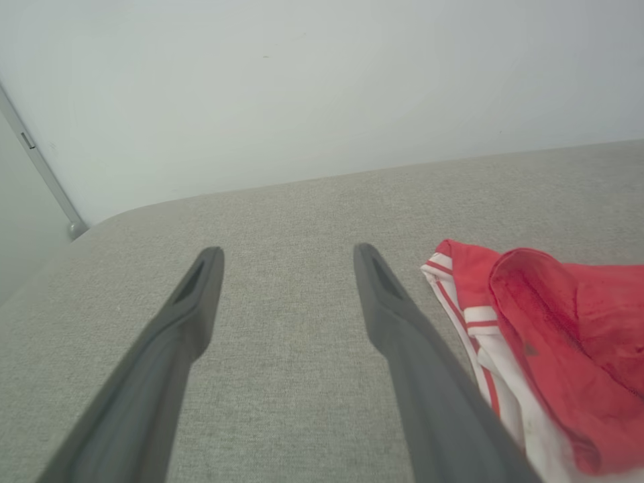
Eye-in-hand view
Input: How far off is the surface at 180,133 from the surface at 120,231 in cm? Answer in a sentence.
Output: The surface at 120,231 and the surface at 180,133 sit about 30.2 centimeters from each other.
Input: Depth to the garment @ 614,349, please. I need it in cm. Answer in a sentence.
Output: Seen from the camera, the garment @ 614,349 lies at a depth of 16.6 centimeters.
Input: Compare the depth of the surface at 142,32 and the surface at 108,351. Which is farther? Answer in a sentence.
Output: Comparing the surface at 142,32 with the surface at 108,351, the object at greater depth is the surface at 142,32.
Input: Work out how far the surface at 120,231 is from the camera's viewpoint. I need it in cm. Answer in a sentence.
Output: From the lens, the surface at 120,231 is about 44.5 centimeters away.
Input: What's the range from the camera to the surface at 306,261 in cm? Answer in a sentence.
Output: The depth of the surface at 306,261 is 30.5 centimeters.
Input: Verify: the surface at 319,199 has smaller depth from the camera than the surface at 180,133. True or false?
Output: true
